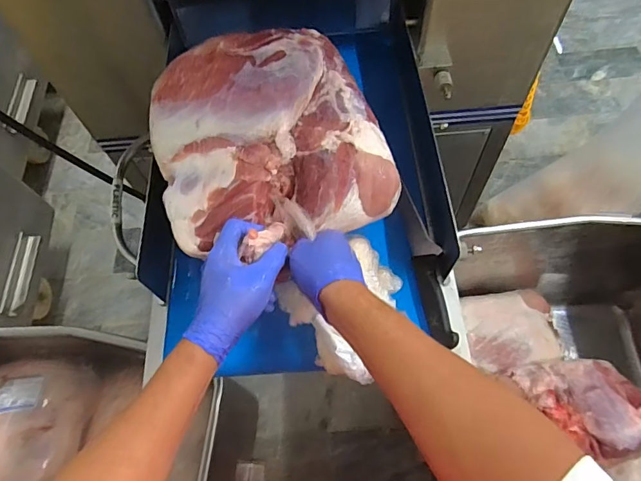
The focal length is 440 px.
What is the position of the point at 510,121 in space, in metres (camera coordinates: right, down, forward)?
(0.444, -0.279, 1.024)

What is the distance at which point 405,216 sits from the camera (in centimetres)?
66.8

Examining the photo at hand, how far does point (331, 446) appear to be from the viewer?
1.368 meters

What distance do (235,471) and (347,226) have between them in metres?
0.820

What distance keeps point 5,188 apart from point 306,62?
1181 mm

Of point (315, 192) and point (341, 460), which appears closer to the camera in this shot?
point (315, 192)

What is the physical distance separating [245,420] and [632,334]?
1.108m

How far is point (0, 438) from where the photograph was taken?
92.5 cm

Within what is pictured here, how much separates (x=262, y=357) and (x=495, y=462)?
37.4cm

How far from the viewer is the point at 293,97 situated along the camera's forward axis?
0.554 meters

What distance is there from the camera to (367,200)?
1.803 ft

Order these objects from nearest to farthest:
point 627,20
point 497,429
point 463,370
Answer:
point 497,429, point 463,370, point 627,20

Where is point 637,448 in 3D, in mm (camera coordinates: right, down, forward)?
(642, 422, 888)

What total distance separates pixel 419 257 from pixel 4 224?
128.3cm

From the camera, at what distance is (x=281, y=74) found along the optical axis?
567 millimetres

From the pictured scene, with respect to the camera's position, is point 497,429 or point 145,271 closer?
point 497,429

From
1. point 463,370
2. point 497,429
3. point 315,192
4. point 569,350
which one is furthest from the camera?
point 569,350

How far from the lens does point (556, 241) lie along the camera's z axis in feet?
3.278

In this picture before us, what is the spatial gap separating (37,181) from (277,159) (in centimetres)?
192.0

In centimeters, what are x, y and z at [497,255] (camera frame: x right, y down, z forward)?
(42.7, 3.7, 106.0)

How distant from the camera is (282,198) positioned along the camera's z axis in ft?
1.815

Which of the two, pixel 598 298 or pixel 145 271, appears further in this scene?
pixel 598 298

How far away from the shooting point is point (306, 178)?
535mm
